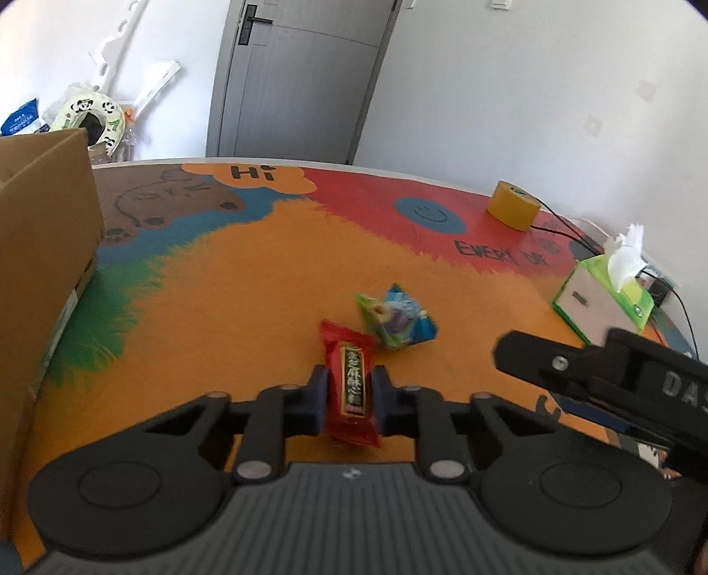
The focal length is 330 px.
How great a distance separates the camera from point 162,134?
53.55 inches

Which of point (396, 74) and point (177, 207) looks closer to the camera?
point (177, 207)

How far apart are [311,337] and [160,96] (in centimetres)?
171.2

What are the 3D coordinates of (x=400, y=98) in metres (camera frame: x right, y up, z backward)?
(0.236, 0.953, -1.385)

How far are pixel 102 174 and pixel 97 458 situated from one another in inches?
14.81

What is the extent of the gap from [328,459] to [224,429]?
6.9 centimetres

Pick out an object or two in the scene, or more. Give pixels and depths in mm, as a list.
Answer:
- red snack packet [351, 384]: 142 mm

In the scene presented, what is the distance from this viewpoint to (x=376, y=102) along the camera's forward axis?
1.593 m

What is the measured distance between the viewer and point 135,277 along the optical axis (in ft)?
0.619

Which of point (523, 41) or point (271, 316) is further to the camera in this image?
point (523, 41)

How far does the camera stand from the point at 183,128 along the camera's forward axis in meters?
1.394

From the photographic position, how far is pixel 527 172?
822mm

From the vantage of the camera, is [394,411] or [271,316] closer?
[394,411]

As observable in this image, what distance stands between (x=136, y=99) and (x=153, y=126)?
8.10 inches

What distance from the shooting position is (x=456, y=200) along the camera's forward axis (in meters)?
0.461

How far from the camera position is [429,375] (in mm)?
194

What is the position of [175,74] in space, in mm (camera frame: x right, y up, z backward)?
(-866, 1078, -1174)

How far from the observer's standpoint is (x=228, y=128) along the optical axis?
1503 mm
